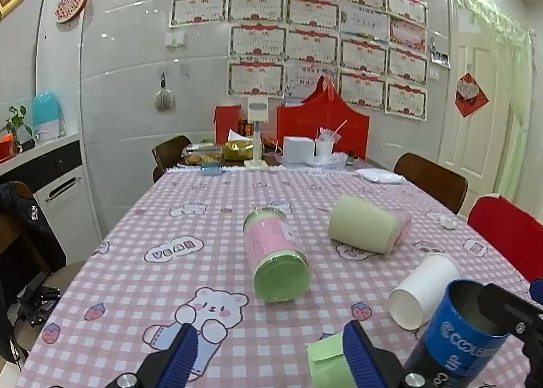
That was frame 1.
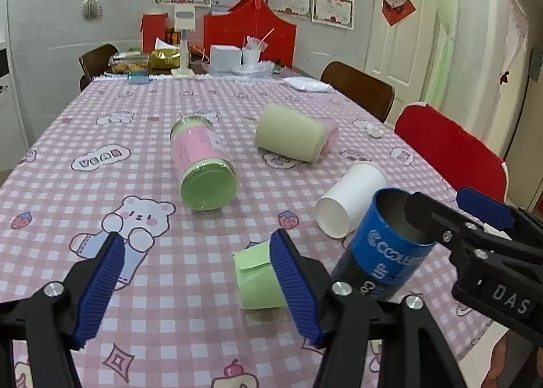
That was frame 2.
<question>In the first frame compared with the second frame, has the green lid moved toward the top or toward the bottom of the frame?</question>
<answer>Toward the bottom</answer>
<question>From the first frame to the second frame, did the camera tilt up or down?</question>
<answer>Down</answer>
